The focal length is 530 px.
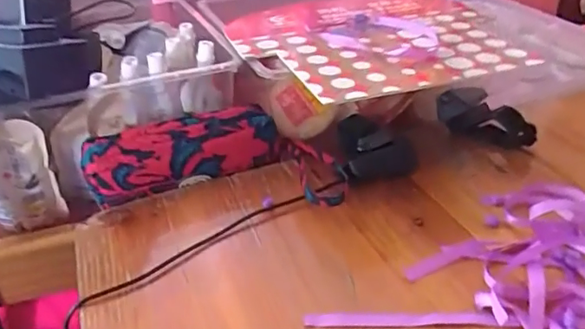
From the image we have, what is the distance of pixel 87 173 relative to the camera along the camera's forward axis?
47.3 cm

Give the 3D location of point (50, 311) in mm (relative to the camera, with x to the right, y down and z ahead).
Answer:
(-252, 153, 558)

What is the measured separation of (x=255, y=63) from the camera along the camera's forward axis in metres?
0.521

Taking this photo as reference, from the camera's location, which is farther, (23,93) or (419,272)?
(23,93)

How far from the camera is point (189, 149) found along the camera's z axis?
0.504 meters

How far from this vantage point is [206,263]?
0.430 m

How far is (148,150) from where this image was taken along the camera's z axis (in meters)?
0.486

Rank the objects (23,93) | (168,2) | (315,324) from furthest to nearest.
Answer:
(168,2) → (23,93) → (315,324)

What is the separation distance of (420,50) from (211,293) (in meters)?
0.311

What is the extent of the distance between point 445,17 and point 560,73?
0.872ft

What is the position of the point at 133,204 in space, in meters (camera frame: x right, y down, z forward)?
(-0.148, 0.037, 0.496)

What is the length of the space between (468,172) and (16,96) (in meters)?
0.426

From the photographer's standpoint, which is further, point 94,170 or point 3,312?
point 3,312

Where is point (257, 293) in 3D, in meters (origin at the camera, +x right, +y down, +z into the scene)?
(-0.026, 0.097, 0.396)

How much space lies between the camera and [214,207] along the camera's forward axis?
0.489 m

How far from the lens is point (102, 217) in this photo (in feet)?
1.591

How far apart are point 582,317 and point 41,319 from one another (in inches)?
19.95

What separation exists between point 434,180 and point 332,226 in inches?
4.96

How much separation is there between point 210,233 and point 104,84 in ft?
0.576

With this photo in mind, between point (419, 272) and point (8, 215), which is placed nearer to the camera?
point (419, 272)

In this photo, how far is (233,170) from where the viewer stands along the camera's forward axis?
0.525 meters

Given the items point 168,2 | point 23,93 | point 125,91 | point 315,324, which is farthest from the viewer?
point 168,2

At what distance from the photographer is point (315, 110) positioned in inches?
22.21
